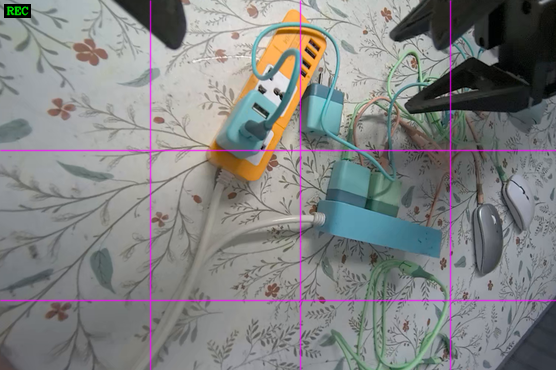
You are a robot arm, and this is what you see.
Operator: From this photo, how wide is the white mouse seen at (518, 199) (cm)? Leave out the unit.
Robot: 4.8
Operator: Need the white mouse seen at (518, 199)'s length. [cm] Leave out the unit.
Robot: 10.1
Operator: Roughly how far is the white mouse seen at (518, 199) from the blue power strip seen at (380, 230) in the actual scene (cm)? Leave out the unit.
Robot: 36.0
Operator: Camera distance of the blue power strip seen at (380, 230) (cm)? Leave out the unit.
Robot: 25.9
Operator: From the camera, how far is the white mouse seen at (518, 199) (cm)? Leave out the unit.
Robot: 44.7
